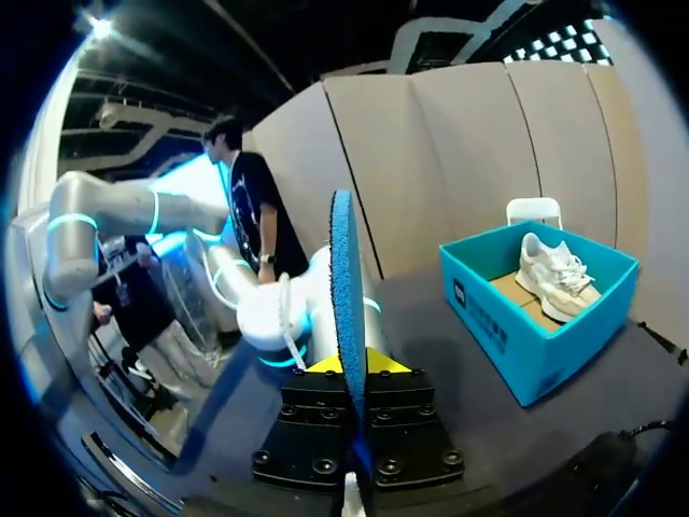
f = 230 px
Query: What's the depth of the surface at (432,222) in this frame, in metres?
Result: About 1.6 m.
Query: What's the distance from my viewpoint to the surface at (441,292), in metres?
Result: That's 0.6 m.
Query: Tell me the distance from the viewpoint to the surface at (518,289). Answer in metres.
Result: Around 0.5 m.
